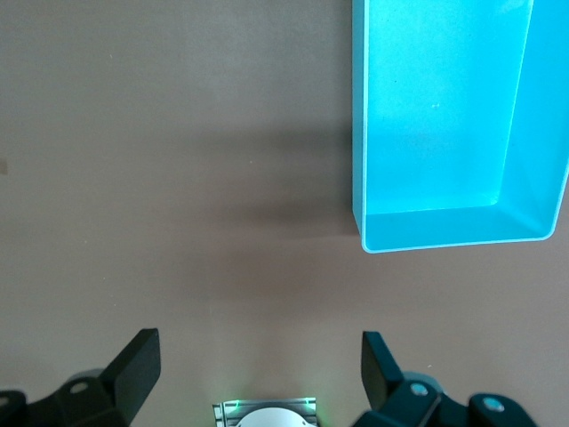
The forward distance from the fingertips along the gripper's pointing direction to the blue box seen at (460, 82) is 0.31 meters.
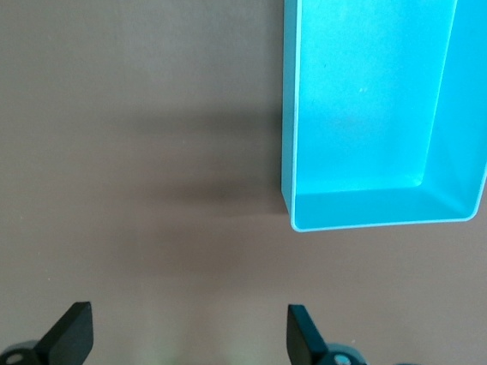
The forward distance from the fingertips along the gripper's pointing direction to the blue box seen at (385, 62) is 0.30 meters.
